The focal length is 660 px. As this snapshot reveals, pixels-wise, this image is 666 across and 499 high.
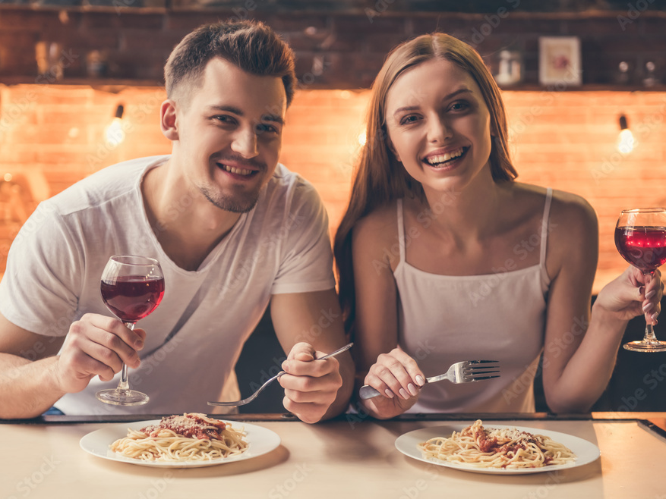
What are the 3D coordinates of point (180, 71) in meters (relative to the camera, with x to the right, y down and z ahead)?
(-0.40, -0.46, 1.73)

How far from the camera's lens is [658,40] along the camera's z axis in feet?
13.4

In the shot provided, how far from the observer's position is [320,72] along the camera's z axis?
13.0ft

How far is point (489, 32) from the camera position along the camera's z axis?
4012 mm

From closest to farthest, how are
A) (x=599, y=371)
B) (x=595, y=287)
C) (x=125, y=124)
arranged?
1. (x=599, y=371)
2. (x=595, y=287)
3. (x=125, y=124)

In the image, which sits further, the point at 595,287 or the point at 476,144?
the point at 595,287

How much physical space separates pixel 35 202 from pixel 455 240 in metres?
3.13

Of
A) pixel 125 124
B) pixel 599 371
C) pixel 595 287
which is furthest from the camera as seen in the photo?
pixel 125 124

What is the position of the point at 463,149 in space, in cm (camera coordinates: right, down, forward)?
(33, -25, 167)

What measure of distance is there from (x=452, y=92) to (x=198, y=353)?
95 cm

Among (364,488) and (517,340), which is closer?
(364,488)

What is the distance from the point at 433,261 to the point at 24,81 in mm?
2964

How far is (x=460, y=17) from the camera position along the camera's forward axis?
3.99m

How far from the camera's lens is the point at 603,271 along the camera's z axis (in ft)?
13.7

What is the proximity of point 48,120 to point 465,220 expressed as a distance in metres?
3.15

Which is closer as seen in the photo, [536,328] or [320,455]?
[320,455]

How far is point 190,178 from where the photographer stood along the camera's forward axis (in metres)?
1.68

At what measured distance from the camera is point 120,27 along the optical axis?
157 inches

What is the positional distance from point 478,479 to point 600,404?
2.52 meters

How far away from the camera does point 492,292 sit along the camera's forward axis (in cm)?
181

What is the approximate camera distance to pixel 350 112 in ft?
13.7

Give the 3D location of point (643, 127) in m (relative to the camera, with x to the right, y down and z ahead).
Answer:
(1.96, -0.77, 4.18)

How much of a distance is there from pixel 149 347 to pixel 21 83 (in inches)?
106
